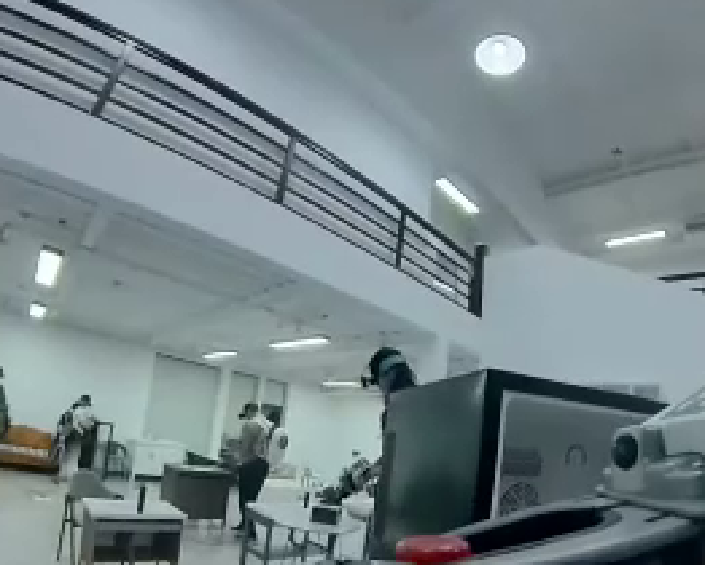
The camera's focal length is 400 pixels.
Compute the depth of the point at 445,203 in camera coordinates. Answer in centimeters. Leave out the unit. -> 688.7
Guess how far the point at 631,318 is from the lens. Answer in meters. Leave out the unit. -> 3.940
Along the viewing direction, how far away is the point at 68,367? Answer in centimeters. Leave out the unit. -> 572.0
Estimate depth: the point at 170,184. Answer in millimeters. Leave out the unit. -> 2644
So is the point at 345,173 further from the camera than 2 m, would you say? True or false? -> True.
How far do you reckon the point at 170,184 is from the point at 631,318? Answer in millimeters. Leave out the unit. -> 4538
